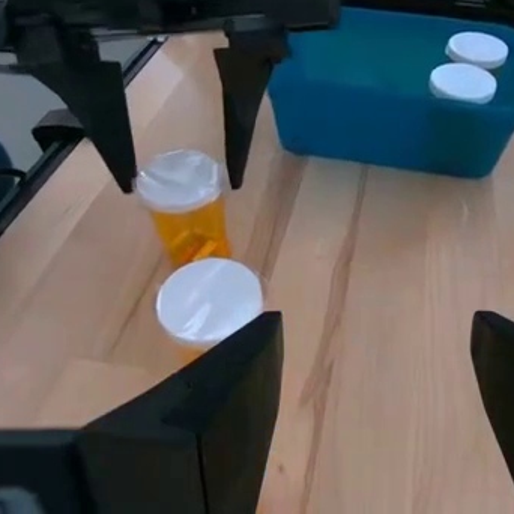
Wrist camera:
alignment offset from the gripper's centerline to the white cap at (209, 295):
left by 6.3 cm, then down by 3.8 cm
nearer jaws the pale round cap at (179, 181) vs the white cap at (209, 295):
the white cap
